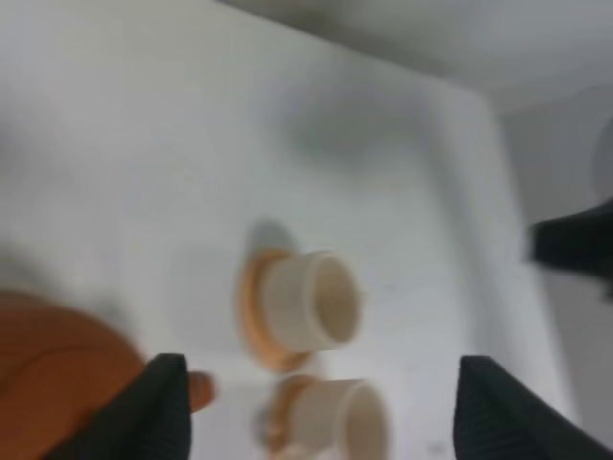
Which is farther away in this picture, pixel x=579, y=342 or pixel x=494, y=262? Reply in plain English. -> Pixel x=579, y=342 lies farther out.
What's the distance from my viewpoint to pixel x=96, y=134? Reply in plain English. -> About 26.0 cm.
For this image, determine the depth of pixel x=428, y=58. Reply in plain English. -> The camera is 60.5 cm from pixel x=428, y=58.
